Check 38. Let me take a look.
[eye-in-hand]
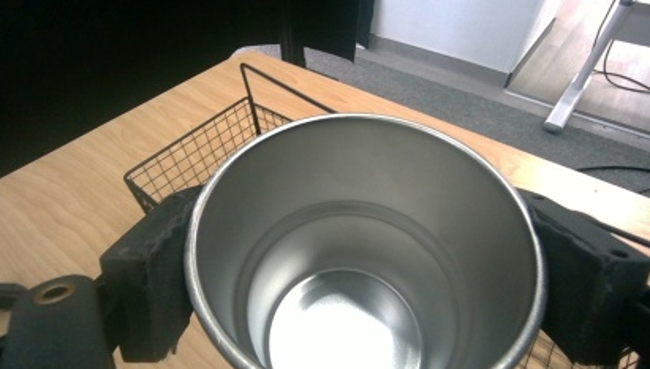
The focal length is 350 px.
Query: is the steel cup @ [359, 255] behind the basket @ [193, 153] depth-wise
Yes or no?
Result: no
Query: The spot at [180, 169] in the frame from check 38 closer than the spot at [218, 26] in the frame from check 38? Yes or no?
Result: yes
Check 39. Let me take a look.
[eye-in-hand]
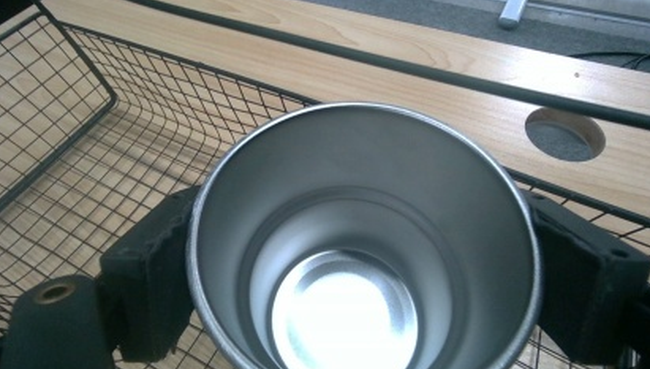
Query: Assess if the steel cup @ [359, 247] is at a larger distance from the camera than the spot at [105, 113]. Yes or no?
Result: no
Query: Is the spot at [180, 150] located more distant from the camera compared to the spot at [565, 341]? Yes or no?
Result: yes
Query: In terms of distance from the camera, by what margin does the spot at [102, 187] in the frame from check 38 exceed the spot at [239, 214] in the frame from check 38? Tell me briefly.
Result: Close to 11.7 inches.
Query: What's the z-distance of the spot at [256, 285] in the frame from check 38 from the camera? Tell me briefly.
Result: About 3.9 inches.
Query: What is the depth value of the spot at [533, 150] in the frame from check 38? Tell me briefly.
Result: 56.4 inches, roughly.
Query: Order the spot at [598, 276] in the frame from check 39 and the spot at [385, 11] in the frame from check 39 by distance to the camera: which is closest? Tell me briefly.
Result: The spot at [598, 276] in the frame from check 39, it seems.
